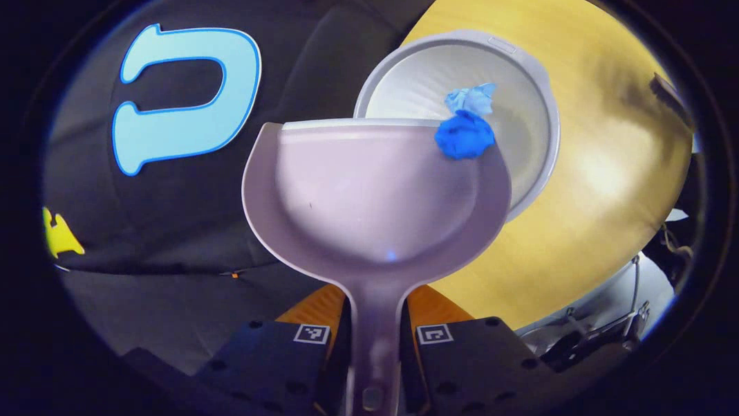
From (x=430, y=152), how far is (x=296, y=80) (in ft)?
1.233

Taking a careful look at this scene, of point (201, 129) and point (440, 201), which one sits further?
point (201, 129)

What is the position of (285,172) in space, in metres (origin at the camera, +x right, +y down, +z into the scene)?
(-0.064, -0.031, 0.159)

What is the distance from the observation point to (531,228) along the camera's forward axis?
0.319m

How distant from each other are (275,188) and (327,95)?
0.401 m

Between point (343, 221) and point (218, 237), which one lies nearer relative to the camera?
point (343, 221)

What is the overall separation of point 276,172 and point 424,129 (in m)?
0.120

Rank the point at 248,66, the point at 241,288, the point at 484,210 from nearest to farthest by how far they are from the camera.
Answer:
the point at 484,210 < the point at 248,66 < the point at 241,288

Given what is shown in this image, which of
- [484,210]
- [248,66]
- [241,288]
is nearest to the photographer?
[484,210]

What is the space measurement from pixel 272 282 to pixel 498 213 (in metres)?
0.635

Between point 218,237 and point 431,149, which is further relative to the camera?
point 218,237

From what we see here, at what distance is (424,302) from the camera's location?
10.2 centimetres

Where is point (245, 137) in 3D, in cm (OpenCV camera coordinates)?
(-27.3, -17.1, 40.6)

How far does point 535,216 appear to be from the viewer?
0.309 m

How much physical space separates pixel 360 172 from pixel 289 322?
0.118 meters

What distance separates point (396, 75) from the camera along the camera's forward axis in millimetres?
260

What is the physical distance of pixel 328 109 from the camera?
1.585 feet

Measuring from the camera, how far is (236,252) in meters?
0.570

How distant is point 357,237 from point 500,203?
0.098 meters

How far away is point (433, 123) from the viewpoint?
155 millimetres

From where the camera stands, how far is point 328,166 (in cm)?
15.7

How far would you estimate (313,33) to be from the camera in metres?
0.280

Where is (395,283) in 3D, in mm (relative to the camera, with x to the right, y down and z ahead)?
(14, 48, 116)
